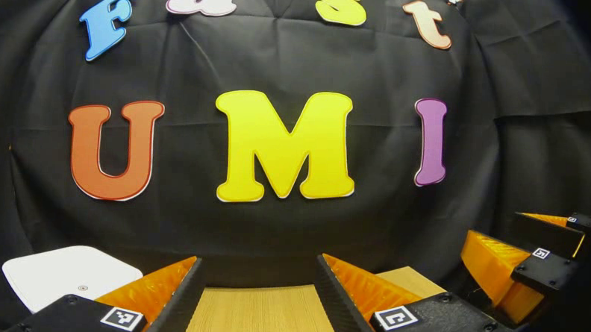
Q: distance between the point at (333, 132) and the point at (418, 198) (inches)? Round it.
14 in.
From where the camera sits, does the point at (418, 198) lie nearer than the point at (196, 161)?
No.
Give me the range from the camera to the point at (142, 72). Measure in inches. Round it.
20 in.
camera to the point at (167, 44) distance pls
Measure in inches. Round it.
20 in.
